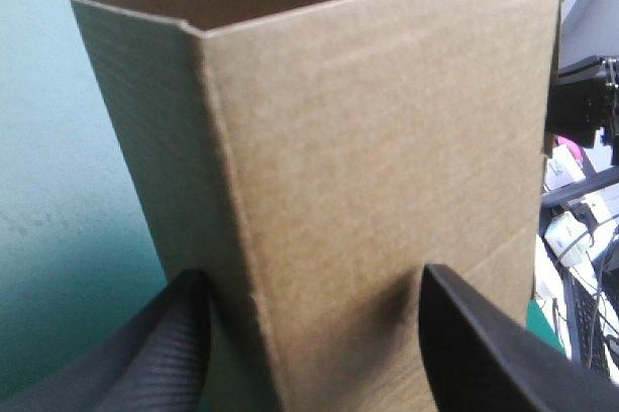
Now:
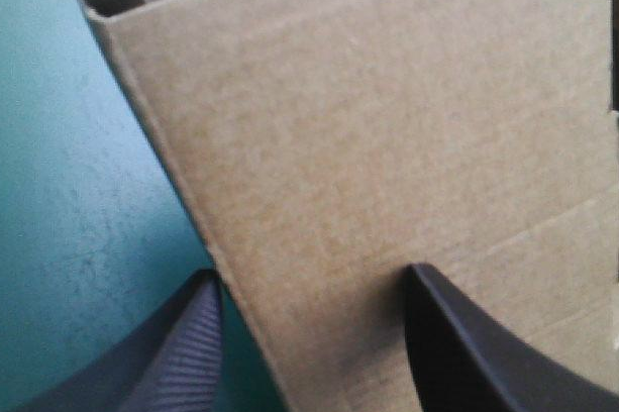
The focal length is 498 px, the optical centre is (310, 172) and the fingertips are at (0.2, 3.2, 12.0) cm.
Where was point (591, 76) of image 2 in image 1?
[535, 122]
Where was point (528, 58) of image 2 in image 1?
[505, 104]
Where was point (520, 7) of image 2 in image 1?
[505, 61]
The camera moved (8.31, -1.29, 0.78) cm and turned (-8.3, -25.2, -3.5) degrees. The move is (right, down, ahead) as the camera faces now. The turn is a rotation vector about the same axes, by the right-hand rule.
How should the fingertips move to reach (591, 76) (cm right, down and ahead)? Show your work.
Match in image 1: (535, 122)
Lens distortion: small
With the camera's turn undone = (535, 122) rotated by (8.3, 25.2, 3.5) degrees = (916, 39)
Shift in x = 916 - 591 = 325 px
Pixels from centre = 916 - 310 = 606 px
Depth = (focal length * move right - pixels from centre * move ahead) / shift = (498 * 8.31 - 606 * 0.78) / 325 = (4138.38 - 472.68) / 325 = 3665.7 / 325 = 11.3 cm
Right of the camera = (x - centre x) * depth / focal length = (591 - 310) * 11.3 / 498 = 6.4 cm
Down from the camera = (y - centre y) * depth / focal length = (76 - 172) * 11.3 / 498 = -2.2 cm
Offset = (right, down, depth) - fingertips = (6.4, -2.2, 11.3) - (0.2, 3.2, 12.0) = (6.2, -5.4, -0.7) cm
Between the fingers? no
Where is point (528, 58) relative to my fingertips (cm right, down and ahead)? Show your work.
Match in image 1: (505, 104)
Lens distortion: small
With the camera's turn undone = (505, 104) rotated by (8.3, 25.2, 3.5) degrees = (862, 13)
Shift in x = 862 - 528 = 334 px
Pixels from centre = 862 - 310 = 552 px
Depth = (focal length * move right - pixels from centre * move ahead) / shift = (498 * 8.31 - 552 * 0.78) / 334 = (4138.38 - 430.56) / 334 = 3707.82 / 334 = 11.1 cm
Right of the camera = (x - centre x) * depth / focal length = (528 - 310) * 11.1 / 498 = 4.9 cm
Down from the camera = (y - centre y) * depth / focal length = (58 - 172) * 11.1 / 498 = -2.5 cm
Offset = (right, down, depth) - fingertips = (4.9, -2.5, 11.1) - (0.2, 3.2, 12.0) = (4.7, -5.7, -0.9) cm
Between the fingers? no
